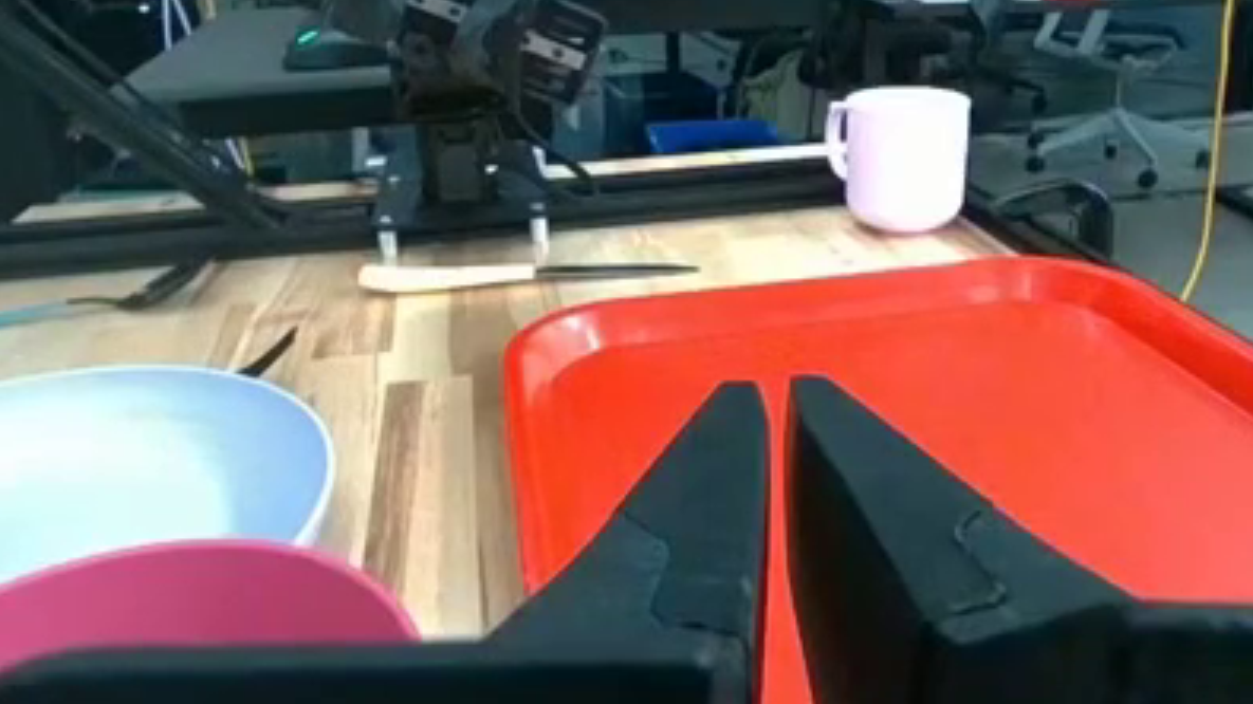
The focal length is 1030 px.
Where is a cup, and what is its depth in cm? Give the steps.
Pixel: (892, 125)
Edge pixels: (897, 87), (897, 229)
Apparent size = 229 − 87 = 142 px
Actual size ≈ 10.2 cm
Distance from the camera = focal length × actual size / apparent size = 1030 × 10.2 / 142 = 74.0 cm
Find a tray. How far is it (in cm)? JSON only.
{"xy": [1210, 480], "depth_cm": 42.9}
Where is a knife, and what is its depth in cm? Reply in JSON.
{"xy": [385, 277], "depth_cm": 68.4}
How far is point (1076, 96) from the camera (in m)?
4.173
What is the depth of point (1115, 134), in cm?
401.4
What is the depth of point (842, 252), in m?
0.719
